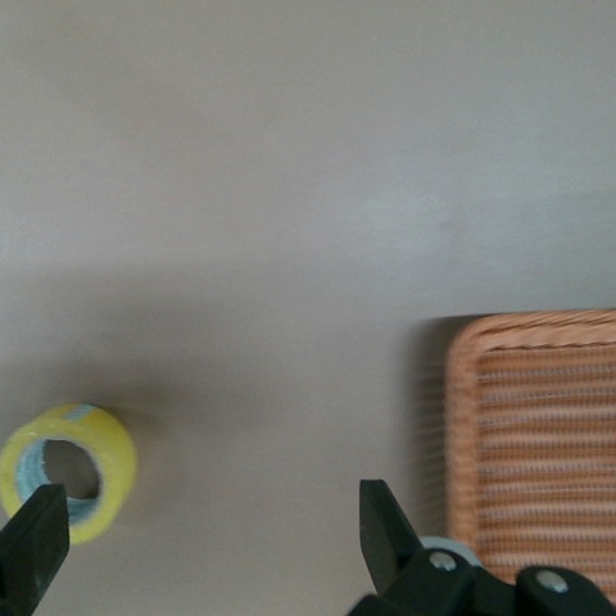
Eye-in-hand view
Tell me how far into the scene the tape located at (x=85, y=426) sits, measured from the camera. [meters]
0.394 m.

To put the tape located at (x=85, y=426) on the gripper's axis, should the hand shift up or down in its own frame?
Down.

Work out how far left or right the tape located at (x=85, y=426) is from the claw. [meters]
Left by 0.116 m.

